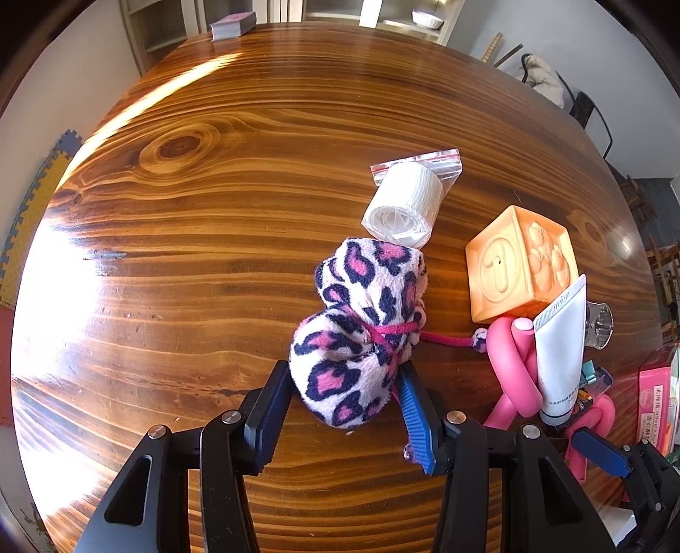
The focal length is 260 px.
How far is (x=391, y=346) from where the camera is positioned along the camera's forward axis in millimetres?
100

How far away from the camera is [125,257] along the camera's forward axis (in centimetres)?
12.8

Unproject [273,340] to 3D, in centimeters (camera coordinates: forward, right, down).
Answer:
(12.9, -3.7, 2.1)

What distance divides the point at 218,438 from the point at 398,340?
0.075 metres

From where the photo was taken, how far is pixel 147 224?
5.34 inches

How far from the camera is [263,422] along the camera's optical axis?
0.074m

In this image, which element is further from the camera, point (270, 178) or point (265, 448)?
point (270, 178)

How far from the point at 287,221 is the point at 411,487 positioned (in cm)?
17.1

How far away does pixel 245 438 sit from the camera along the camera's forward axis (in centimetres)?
7.0

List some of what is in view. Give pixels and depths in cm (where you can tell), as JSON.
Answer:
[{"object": "wooden table", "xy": [191, 255], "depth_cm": 13.5}, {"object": "card deck", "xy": [233, 25]}, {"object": "leopard-print drawstring pouch", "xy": [361, 323], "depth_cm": 10.2}]

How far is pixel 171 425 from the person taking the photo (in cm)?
10.8

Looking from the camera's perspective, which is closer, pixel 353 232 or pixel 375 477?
pixel 375 477

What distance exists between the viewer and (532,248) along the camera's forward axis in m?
0.108

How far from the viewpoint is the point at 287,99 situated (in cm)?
18.4

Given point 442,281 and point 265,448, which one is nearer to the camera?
point 265,448

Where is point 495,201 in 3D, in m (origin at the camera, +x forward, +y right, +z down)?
(0.180, 0.124, -0.080)

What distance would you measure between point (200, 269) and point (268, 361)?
0.218 ft

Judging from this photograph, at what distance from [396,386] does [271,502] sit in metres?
0.093
